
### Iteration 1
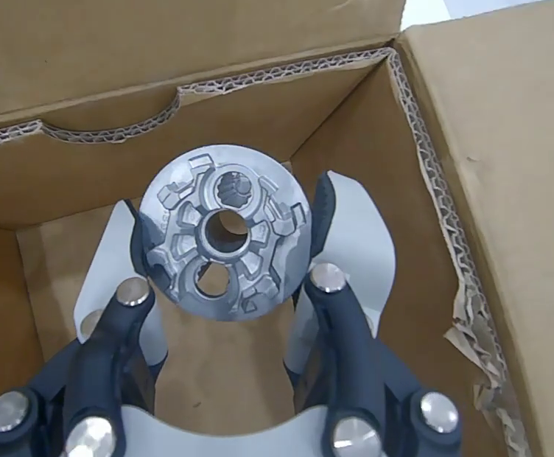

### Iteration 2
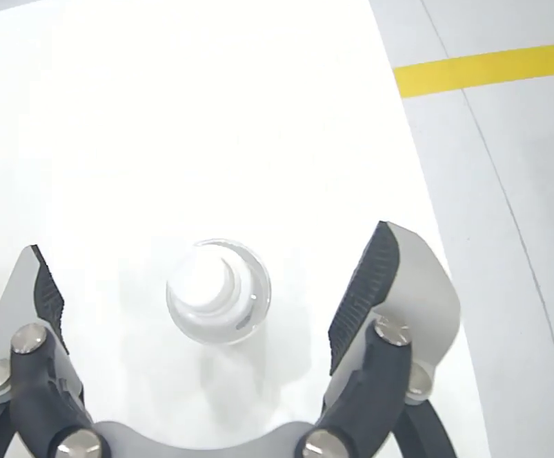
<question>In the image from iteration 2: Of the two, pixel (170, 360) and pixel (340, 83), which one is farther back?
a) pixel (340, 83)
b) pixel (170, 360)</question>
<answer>a</answer>
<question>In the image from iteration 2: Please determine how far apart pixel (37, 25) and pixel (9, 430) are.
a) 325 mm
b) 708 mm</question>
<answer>a</answer>
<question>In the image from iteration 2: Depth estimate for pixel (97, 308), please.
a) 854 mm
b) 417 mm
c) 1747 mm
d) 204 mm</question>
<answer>d</answer>
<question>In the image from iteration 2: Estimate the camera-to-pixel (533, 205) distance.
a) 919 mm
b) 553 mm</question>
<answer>a</answer>
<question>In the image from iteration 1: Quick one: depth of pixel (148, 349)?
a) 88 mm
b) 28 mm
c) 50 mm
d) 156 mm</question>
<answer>a</answer>
